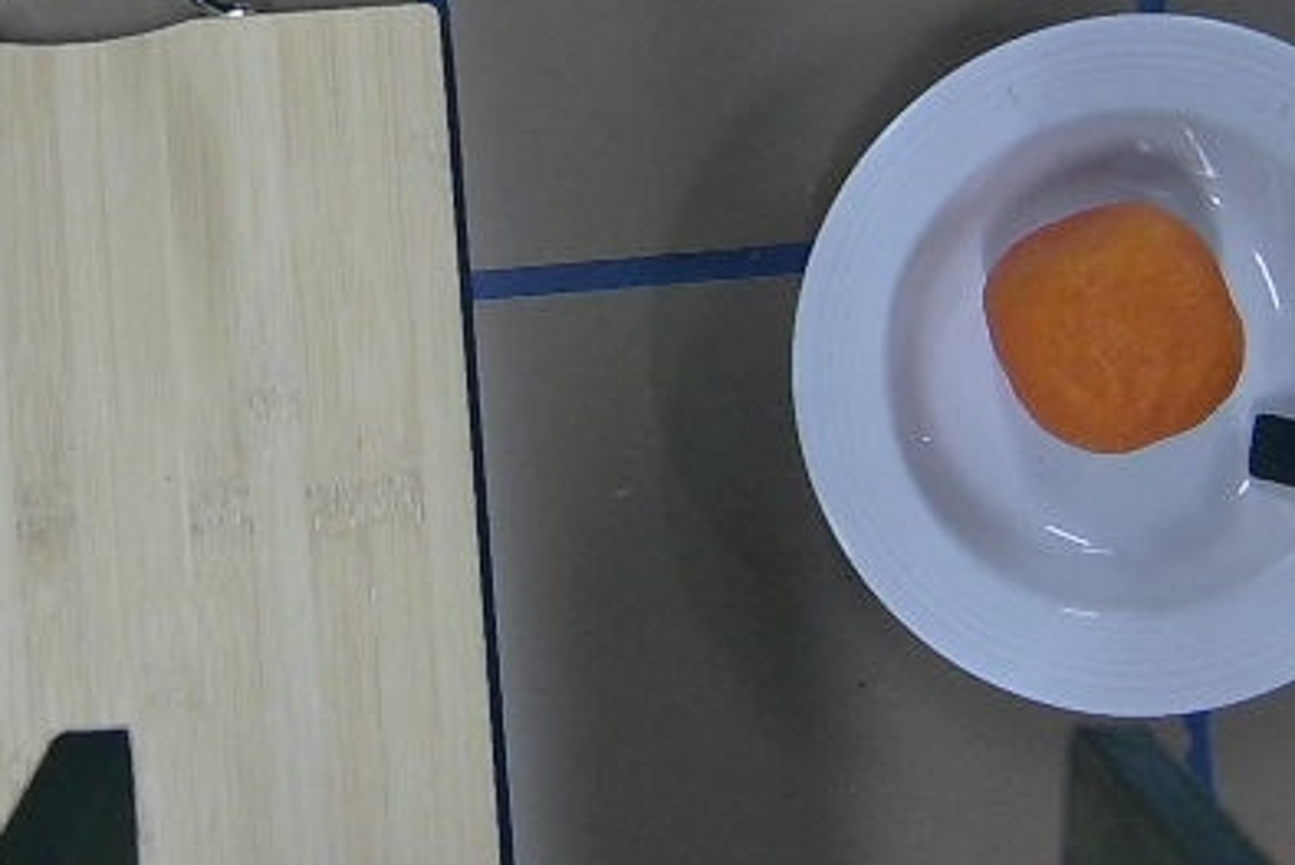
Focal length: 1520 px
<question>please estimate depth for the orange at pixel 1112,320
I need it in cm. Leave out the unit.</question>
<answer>45.1</answer>
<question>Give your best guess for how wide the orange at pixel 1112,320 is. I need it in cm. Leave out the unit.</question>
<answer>6.7</answer>
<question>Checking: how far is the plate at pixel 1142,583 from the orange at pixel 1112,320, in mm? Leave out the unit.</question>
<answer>107</answer>
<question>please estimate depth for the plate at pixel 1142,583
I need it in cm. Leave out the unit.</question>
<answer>50.1</answer>
